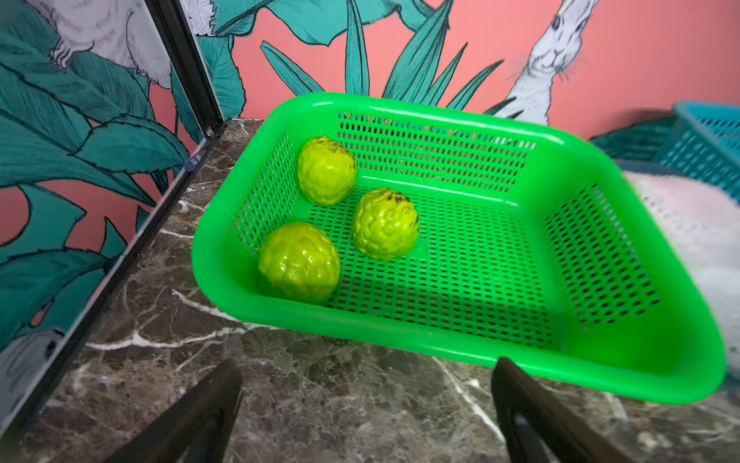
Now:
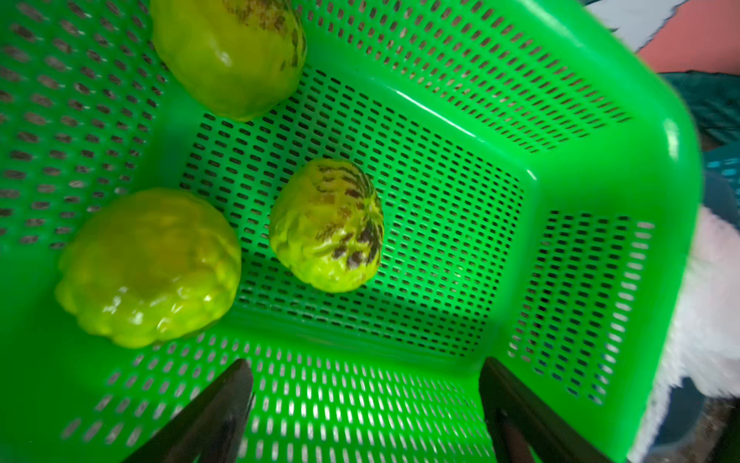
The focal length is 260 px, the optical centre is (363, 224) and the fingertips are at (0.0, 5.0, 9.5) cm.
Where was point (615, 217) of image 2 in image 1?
[578, 194]
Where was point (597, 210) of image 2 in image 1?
[567, 198]
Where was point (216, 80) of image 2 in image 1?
[325, 174]
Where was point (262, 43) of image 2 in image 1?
[342, 158]
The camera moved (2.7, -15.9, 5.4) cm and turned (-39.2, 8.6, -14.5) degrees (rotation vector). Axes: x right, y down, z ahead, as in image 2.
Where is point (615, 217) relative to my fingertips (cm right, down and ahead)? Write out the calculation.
In image 1: (578, 194)
Lens distortion: small
Corrected for the turn = (578, 194) rotated by (39.2, -8.6, 14.5) degrees = (591, 53)
Disparity in y = 53 - 217 = -164 px
Pixels from centre = 53 - 224 = -171 px
Depth = (focal length * move down - pixels from centre * move ahead) / disparity = (260 * (-15.9) - (-171) * 5.4) / (-164) = (-4134 - (-923.4)) / (-164) = -3210.6 / (-164) = 19.6 cm
Right of the camera = (x - centre x) * depth / focal length = (615 - 363) * 19.6 / 260 = 19.0 cm
Down from the camera = (y - centre y) * depth / focal length = (217 - 224) * 19.6 / 260 = -0.5 cm
Offset = (right, down, depth) - fingertips = (19.0, -0.5, 19.6) - (0.0, 5.0, 9.5) = (19.0, -5.5, 10.1) cm
Between the fingers? no
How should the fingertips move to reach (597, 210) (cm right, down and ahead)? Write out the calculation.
In image 1: (567, 198)
Lens distortion: small
Corrected for the turn = (567, 198) rotated by (39.2, -8.6, 14.5) degrees = (578, 54)
Disparity in y = 54 - 210 = -156 px
Pixels from centre = 54 - 224 = -170 px
Depth = (focal length * move down - pixels from centre * move ahead) / disparity = (260 * (-15.9) - (-170) * 5.4) / (-156) = (-4134 - (-918)) / (-156) = -3216 / (-156) = 20.6 cm
Right of the camera: about 18.7 cm
Down from the camera: about -1.1 cm
Offset = (right, down, depth) - fingertips = (18.7, -1.1, 20.6) - (0.0, 5.0, 9.5) = (18.7, -6.1, 11.1) cm
Between the fingers? no
